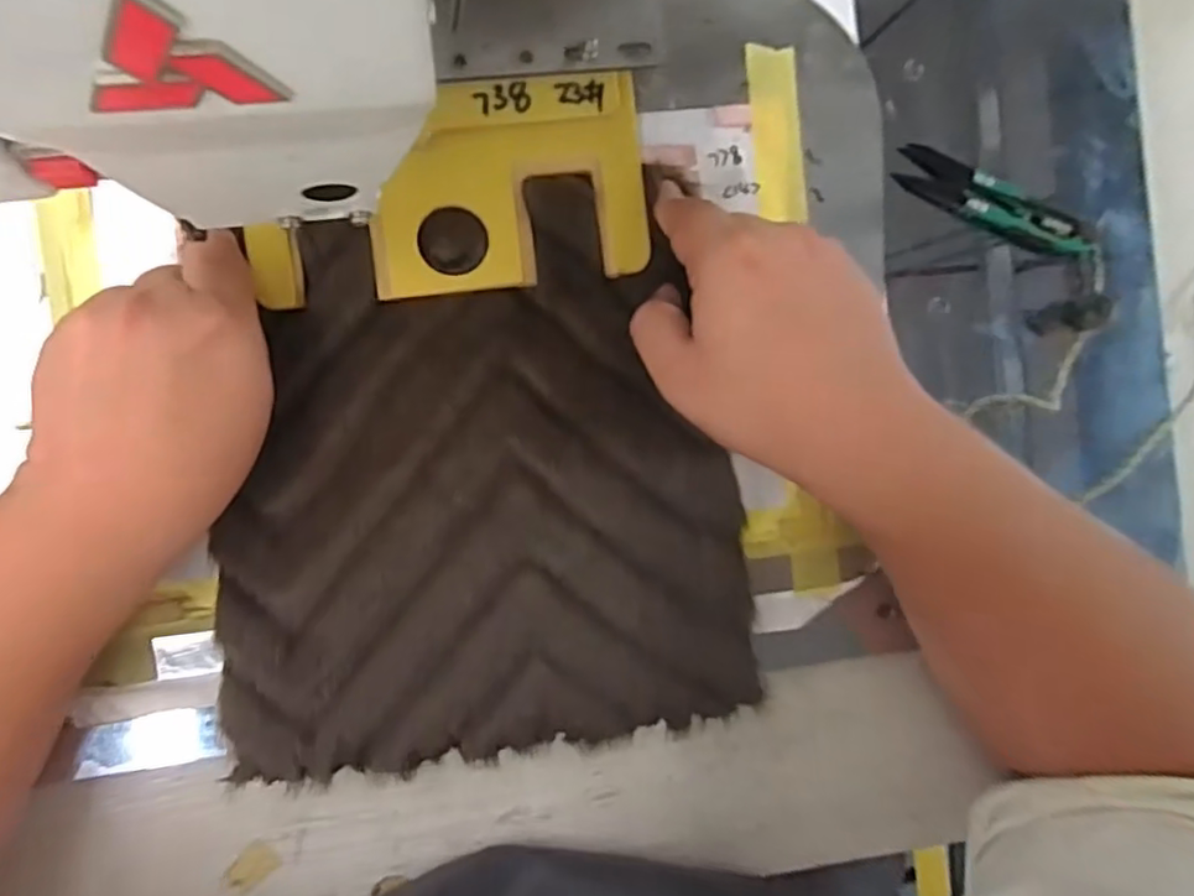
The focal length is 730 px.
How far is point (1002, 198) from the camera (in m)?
0.362
